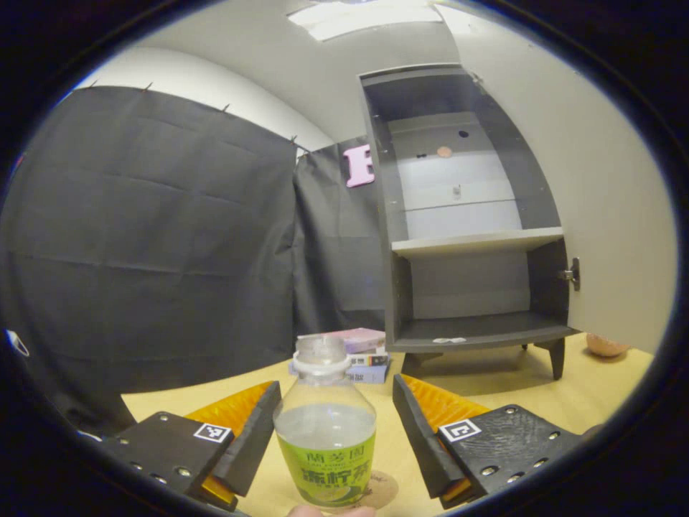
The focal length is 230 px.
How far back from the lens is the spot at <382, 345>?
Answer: I'd estimate 0.581 m.
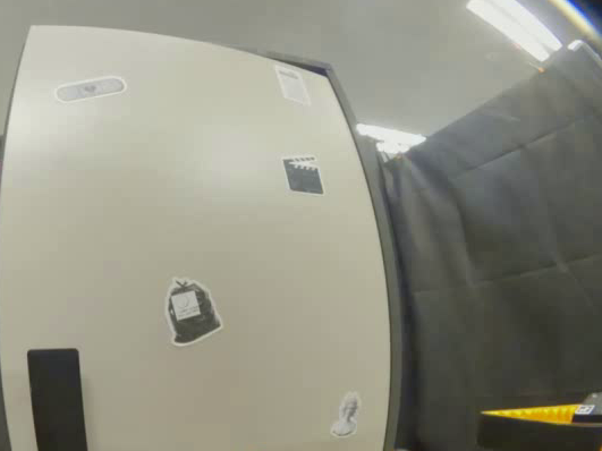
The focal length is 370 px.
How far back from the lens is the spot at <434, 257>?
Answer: I'd estimate 0.998 m.
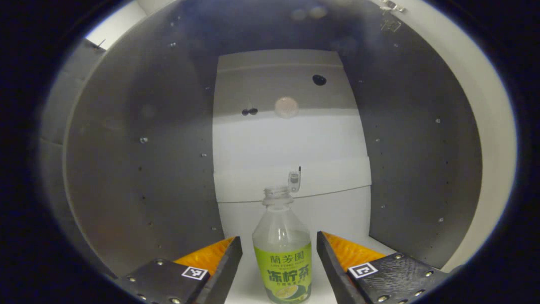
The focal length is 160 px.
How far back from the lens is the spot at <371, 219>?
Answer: I'd estimate 0.293 m.
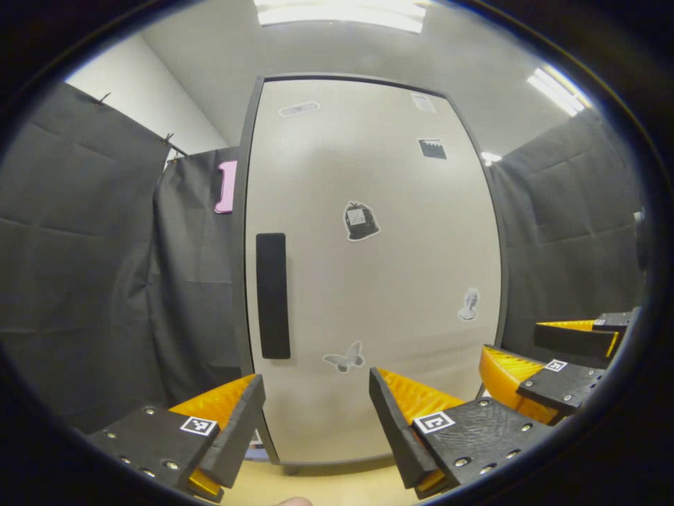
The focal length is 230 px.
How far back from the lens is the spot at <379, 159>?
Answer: I'd estimate 0.261 m.
